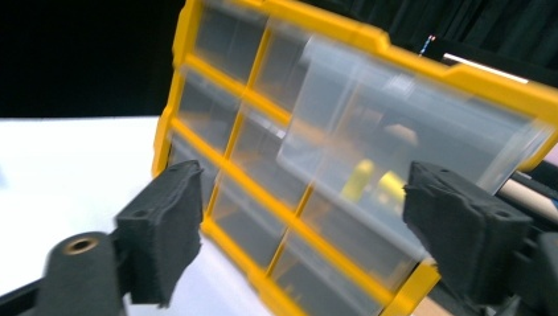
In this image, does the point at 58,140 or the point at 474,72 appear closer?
the point at 474,72

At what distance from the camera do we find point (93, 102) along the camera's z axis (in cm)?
99.8

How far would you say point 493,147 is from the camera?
171 mm

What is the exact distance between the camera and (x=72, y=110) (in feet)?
3.155

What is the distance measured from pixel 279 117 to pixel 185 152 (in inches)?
6.72

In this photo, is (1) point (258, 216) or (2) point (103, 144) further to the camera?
(2) point (103, 144)

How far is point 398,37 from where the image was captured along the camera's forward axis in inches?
77.33

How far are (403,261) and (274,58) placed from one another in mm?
233

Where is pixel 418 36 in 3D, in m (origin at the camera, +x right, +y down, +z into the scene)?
(0.923, -0.806, 1.893)

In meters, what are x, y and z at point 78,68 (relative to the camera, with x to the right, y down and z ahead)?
(-0.644, -0.289, 0.915)

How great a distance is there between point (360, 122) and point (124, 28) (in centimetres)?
106.5

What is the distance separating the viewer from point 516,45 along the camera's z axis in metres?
1.622

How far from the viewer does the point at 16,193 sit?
1.161 feet

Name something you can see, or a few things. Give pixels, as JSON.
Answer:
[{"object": "drawer", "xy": [409, 152]}]

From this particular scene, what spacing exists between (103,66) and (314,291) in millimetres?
1024

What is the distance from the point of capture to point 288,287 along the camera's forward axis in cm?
32.9

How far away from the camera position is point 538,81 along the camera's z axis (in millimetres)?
1274
